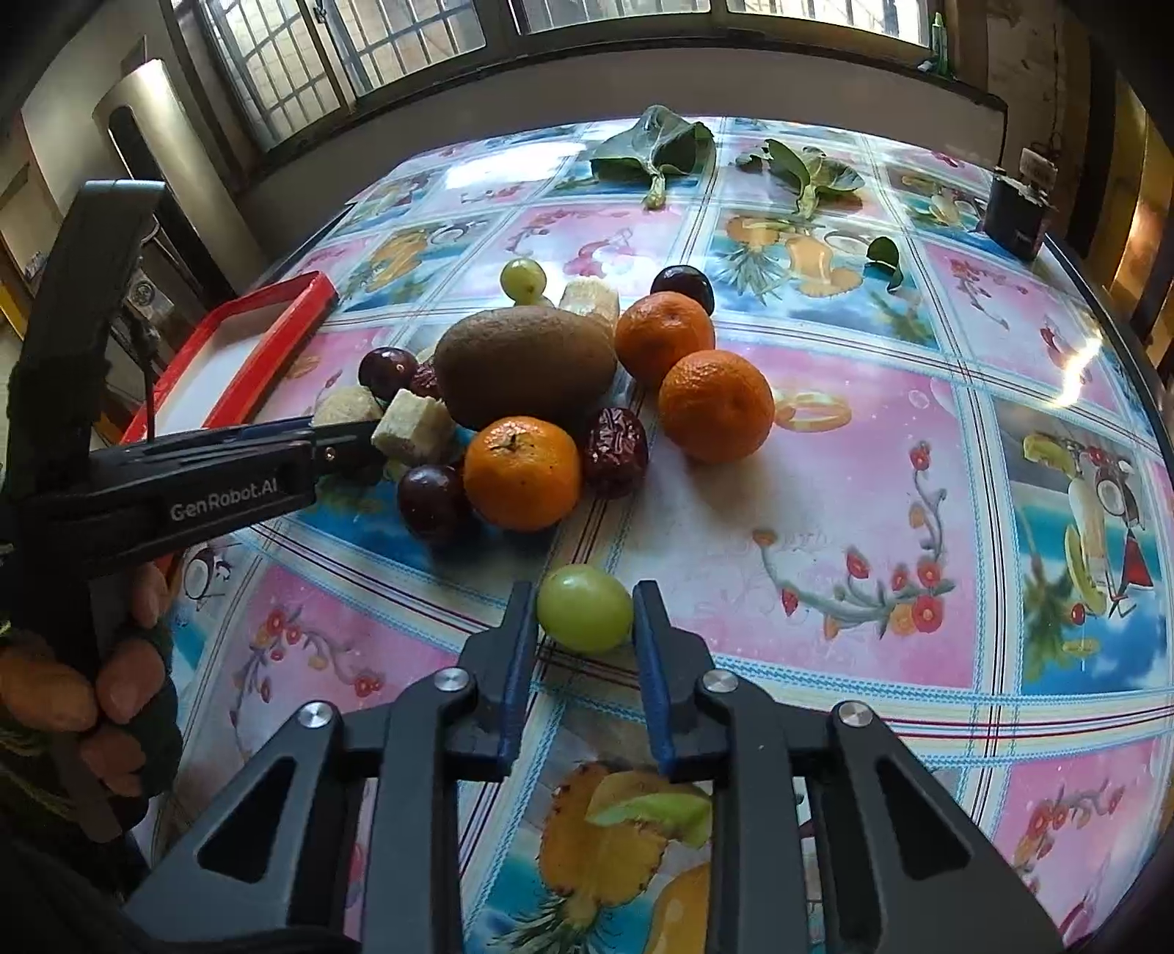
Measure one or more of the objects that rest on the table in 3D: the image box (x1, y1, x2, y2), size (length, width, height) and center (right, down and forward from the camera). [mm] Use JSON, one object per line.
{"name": "dried red date", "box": [583, 407, 649, 499], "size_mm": [28, 18, 18], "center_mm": [10, -5, 144]}

